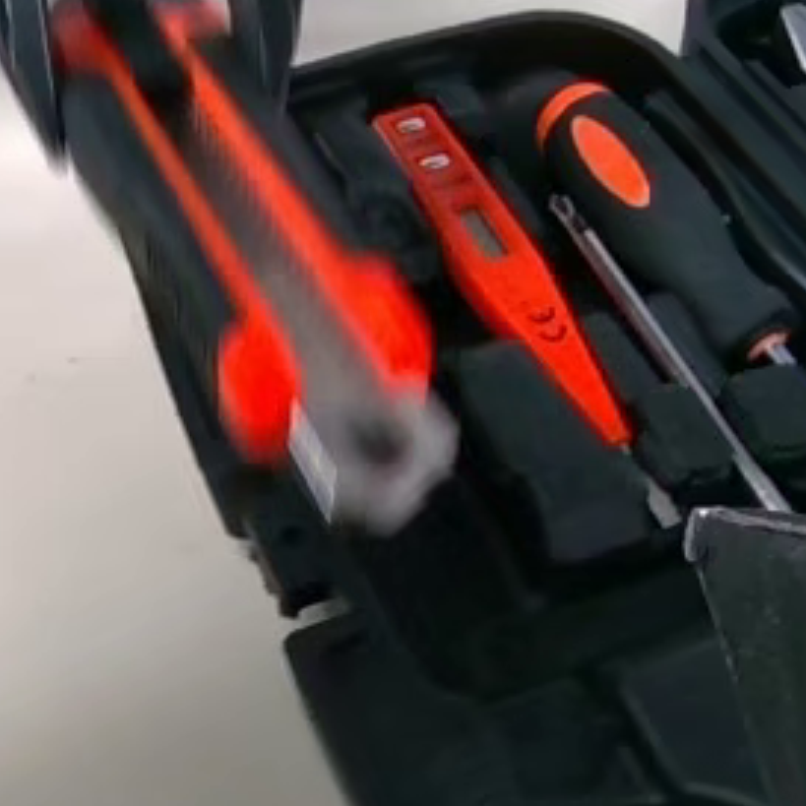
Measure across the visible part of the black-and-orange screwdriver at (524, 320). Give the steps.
Real span: about 1.6 cm
Endpoints: (503, 336), (563, 292)
Span in pixels = sqrt((563 - 503)^2 + (336 - 292)^2) = 74 px
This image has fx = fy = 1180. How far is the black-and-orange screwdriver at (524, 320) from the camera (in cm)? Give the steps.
Depth = focal length * real span / span in pixels = 1180 * 1.6 / 74 = 25.5 cm
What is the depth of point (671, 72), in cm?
27.3
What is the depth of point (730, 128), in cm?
26.2
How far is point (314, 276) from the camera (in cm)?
15.1
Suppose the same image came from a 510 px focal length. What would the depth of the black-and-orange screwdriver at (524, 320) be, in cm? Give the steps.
Depth = focal length * real span / span in pixels = 510 * 1.6 / 74 = 11.0 cm
